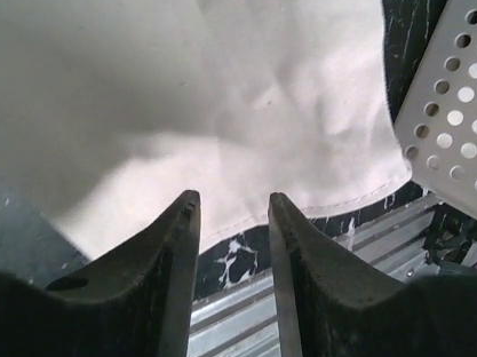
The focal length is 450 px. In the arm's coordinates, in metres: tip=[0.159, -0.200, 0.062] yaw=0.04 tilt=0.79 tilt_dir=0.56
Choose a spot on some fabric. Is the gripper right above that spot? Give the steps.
Fabric: pixel (136, 34)
Spot straight below the gripper: (178, 162)
Gap right in the picture ≈ -0.011 m
Gap up in the picture ≈ 0.051 m
Picture right, in the arm's axes = (cos(yaw), sin(yaw)) = (cos(0.04), sin(0.04)) = (0.999, 0.040)
Picture up, in the arm's axes = (-sin(yaw), cos(yaw)) = (-0.040, 0.999)
Move = gap right * picture right + gap up * picture up = -0.011 * (0.999, 0.040) + 0.051 * (-0.040, 0.999) = (-0.013, 0.051) m
Goal = tip + move = (0.159, -0.200) + (-0.013, 0.051) = (0.146, -0.149) m
Length of the move = sqrt((-0.013)^2 + 0.051^2) = 0.053 m
Lined up (within 0.02 m)? 0.053 >= 0.02, so no
